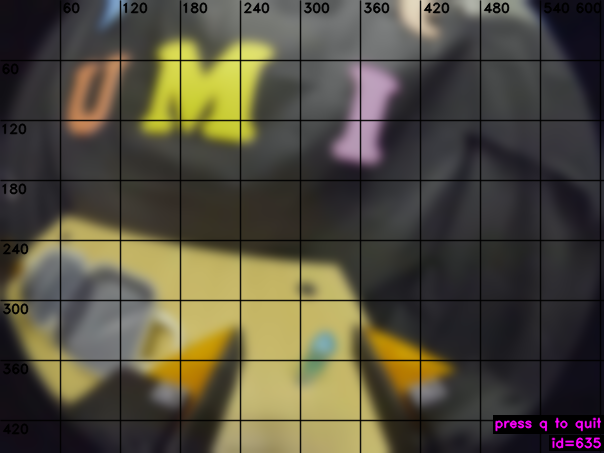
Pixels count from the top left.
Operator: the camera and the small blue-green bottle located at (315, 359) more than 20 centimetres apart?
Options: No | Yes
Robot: Yes
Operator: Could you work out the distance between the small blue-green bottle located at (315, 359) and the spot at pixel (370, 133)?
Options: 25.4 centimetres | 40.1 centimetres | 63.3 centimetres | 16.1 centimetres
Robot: 63.3 centimetres
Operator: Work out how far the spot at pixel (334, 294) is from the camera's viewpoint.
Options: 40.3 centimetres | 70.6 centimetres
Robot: 70.6 centimetres
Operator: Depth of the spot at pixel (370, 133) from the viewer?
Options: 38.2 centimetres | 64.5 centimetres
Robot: 64.5 centimetres
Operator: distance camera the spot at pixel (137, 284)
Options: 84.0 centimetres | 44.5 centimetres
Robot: 44.5 centimetres
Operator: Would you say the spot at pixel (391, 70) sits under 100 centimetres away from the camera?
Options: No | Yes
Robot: Yes
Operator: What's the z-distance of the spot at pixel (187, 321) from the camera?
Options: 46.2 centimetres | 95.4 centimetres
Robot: 46.2 centimetres
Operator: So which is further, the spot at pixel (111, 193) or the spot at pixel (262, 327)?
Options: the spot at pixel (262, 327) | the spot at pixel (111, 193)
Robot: the spot at pixel (111, 193)
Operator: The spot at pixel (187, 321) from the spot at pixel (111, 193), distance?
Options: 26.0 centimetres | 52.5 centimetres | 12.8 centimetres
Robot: 52.5 centimetres
